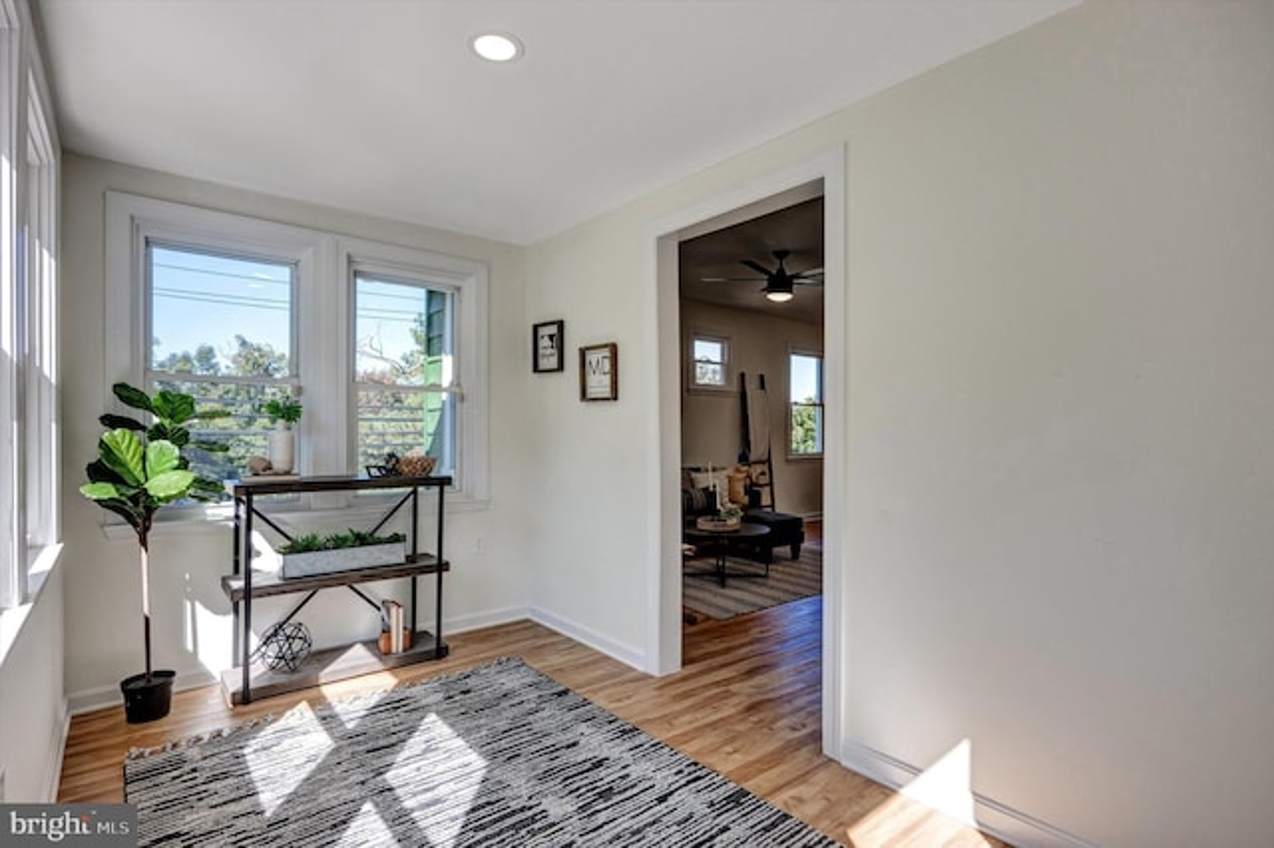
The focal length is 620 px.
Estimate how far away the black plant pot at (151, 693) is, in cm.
270.7
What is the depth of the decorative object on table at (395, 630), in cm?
343.0
